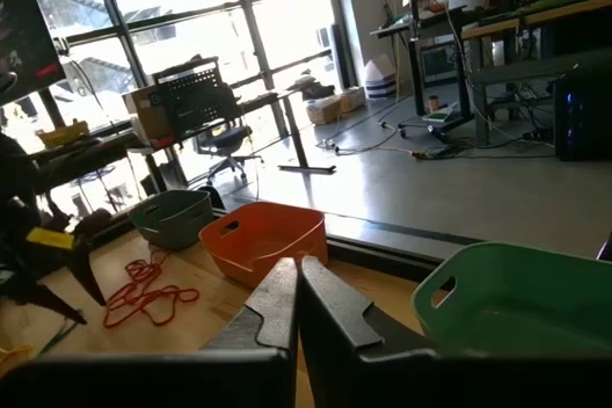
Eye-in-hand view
**Would you say the orange basket at (267, 232) is less than 70 centimeters from the gripper's fingertips? Yes or no?**
Yes.

**How far is the green basket at (534, 301) from my fingertips?**
About 25.3 centimeters.

